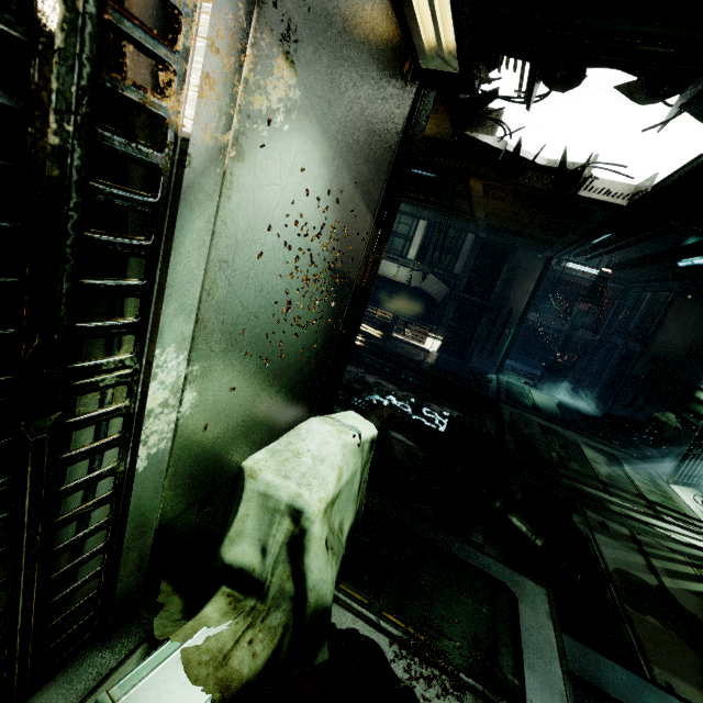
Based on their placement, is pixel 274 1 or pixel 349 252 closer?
pixel 274 1

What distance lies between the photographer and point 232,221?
1335mm

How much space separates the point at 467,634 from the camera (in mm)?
2141

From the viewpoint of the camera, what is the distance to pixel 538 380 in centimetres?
1338

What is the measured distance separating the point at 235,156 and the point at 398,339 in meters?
12.3

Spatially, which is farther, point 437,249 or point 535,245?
point 437,249

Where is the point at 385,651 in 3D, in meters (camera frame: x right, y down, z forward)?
(0.18, 1.61, 1.89)

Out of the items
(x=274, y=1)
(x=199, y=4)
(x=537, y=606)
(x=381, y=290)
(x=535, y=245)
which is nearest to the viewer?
(x=199, y=4)

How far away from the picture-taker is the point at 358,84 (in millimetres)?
1746

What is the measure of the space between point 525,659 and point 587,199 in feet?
18.2

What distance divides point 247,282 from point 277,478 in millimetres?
913

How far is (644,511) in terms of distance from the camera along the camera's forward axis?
5.92m

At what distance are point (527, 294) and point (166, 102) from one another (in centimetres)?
1285

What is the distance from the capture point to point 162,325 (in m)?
1.19

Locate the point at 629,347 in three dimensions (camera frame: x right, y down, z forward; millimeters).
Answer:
(9717, -134, 12266)

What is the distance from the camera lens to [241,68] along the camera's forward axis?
1085 mm

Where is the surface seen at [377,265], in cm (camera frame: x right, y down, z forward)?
(23, -76, 308)

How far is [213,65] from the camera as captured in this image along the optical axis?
3.28 feet

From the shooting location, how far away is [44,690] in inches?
54.1

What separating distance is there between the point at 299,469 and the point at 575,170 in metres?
5.12

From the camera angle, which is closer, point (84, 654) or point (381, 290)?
point (84, 654)

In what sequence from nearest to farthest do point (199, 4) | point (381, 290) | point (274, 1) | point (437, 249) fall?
point (199, 4) → point (274, 1) → point (437, 249) → point (381, 290)

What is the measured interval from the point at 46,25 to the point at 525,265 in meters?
13.1
